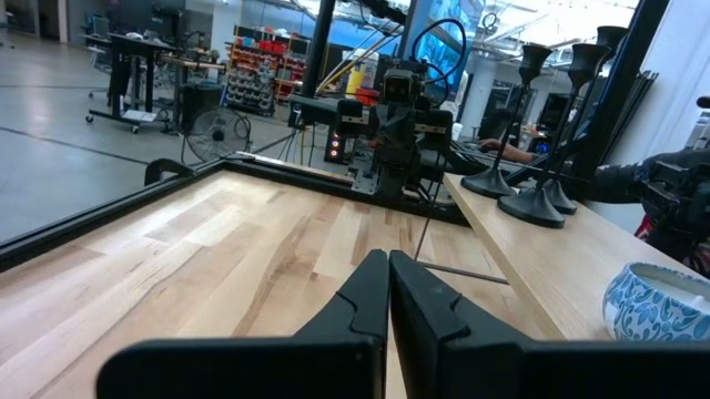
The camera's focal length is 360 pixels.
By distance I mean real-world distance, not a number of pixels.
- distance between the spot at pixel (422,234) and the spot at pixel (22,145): 293.7 centimetres
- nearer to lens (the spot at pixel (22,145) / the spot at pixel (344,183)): the spot at pixel (344,183)
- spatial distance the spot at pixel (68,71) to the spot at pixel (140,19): 129.7 centimetres
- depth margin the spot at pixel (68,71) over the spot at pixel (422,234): 335.5 centimetres
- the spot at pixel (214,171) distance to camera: 61.3 centimetres
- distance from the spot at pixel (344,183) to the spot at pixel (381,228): 18.7 centimetres
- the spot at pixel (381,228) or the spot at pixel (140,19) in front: the spot at pixel (381,228)
